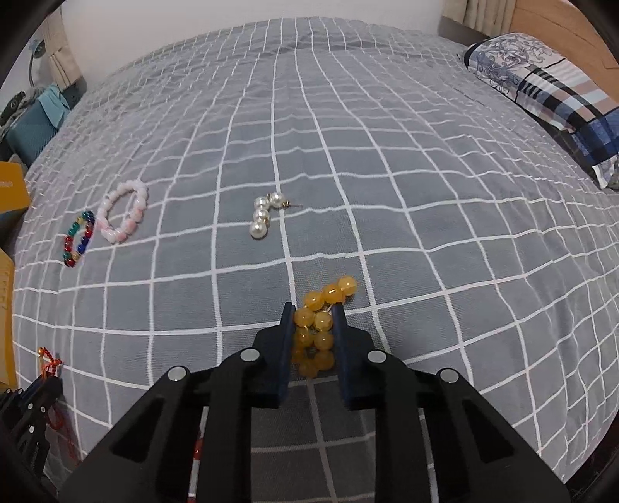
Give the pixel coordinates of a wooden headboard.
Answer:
[560,27]

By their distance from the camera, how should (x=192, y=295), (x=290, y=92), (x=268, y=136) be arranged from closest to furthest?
1. (x=192, y=295)
2. (x=268, y=136)
3. (x=290, y=92)

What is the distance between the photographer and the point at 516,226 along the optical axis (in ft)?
0.533

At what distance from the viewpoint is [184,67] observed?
0.479 m

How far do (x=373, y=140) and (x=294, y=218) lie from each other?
0.414 feet

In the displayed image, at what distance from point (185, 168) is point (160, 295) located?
0.432ft

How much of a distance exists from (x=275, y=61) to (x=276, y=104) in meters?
0.322

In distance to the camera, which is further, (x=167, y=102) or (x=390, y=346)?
(x=167, y=102)

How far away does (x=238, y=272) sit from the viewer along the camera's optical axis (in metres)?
0.144

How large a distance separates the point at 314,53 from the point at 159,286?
0.651m

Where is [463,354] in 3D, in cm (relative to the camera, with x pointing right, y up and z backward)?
(9.0, -6.3, -11.6)

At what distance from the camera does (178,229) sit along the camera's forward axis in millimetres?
159

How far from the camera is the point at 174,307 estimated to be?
131 mm

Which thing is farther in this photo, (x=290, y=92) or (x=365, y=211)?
(x=290, y=92)

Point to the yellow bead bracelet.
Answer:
(318, 329)

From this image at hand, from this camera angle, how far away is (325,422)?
10.0 cm

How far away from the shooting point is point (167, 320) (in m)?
0.126

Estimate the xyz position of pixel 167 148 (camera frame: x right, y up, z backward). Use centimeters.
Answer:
(-17.8, 12.4, -22.5)

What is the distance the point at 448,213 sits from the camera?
0.169 m
